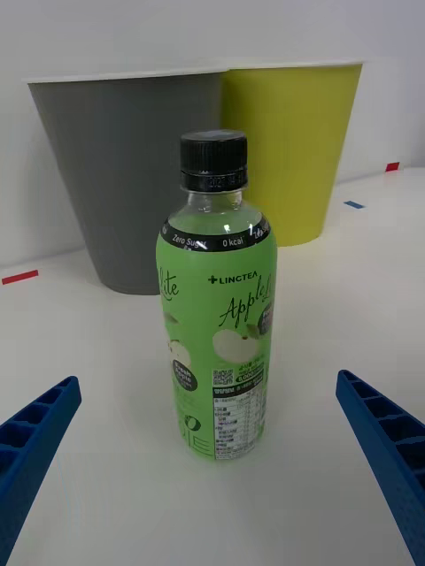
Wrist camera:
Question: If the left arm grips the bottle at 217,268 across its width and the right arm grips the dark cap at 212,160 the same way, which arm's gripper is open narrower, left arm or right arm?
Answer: right arm

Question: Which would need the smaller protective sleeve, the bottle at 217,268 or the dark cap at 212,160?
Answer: the dark cap

